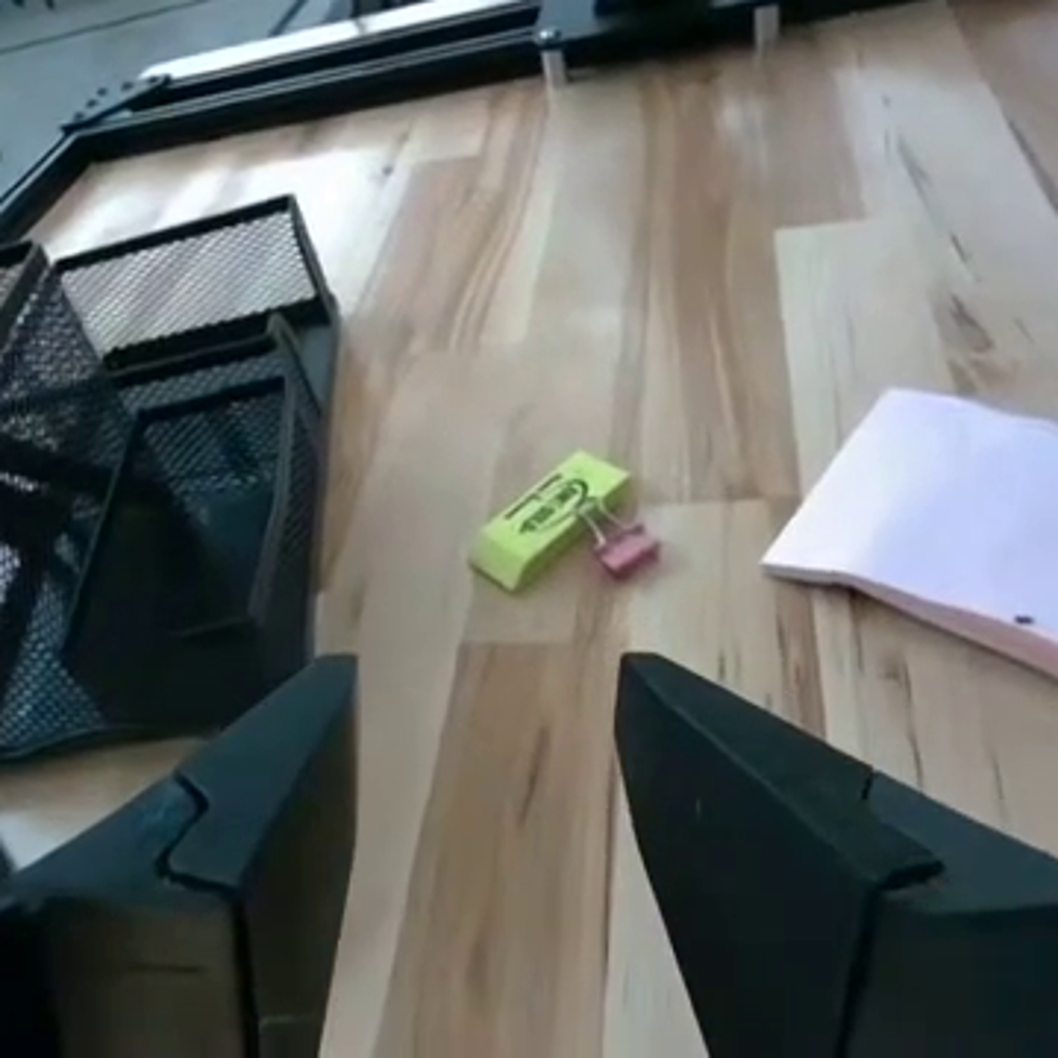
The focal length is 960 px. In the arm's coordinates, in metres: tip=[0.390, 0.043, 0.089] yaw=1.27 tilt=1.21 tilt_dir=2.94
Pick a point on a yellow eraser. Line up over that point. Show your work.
Yellow eraser: at (530, 533)
Where the gripper would land: (620, 1047)
Offset right in the image ≈ -0.003 m
Offset up in the image ≈ 0.132 m
Image right, in the arm's axes = (cos(yaw), sin(yaw)) = (cos(1.27), sin(1.27)) = (0.296, 0.955)
Image up, in the arm's axes = (-sin(yaw), cos(yaw)) = (-0.955, 0.296)
Move = offset right × image right + offset up × image up = -0.003 × (0.296, 0.955) + 0.132 × (-0.955, 0.296) = (-0.127, 0.036) m
Target = tip + move = (0.390, 0.043) + (-0.127, 0.036) = (0.263, 0.079) m
Distance to move = √((-0.127)² + 0.036²) = 0.132 m
Lined up already (within 0.02 m)? 0.132 ≥ 0.02, so no
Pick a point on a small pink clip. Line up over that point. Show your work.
Small pink clip: at (627, 545)
Where the gripper would land: (620, 1047)
Offset right in the image ≈ 0.022 m
Offset up in the image ≈ 0.123 m
Image right, in the arm's axes = (cos(yaw), sin(yaw)) = (cos(1.27), sin(1.27)) = (0.296, 0.955)
Image up, in the arm's axes = (-sin(yaw), cos(yaw)) = (-0.955, 0.296)
Move = offset right × image right + offset up × image up = 0.022 × (0.296, 0.955) + 0.123 × (-0.955, 0.296) = (-0.111, 0.057) m
Target = tip + move = (0.390, 0.043) + (-0.111, 0.057) = (0.279, 0.100) m
Distance to move = √((-0.111)² + 0.057²) = 0.125 m
Lined up already (within 0.02 m)? 0.125 ≥ 0.02, so no
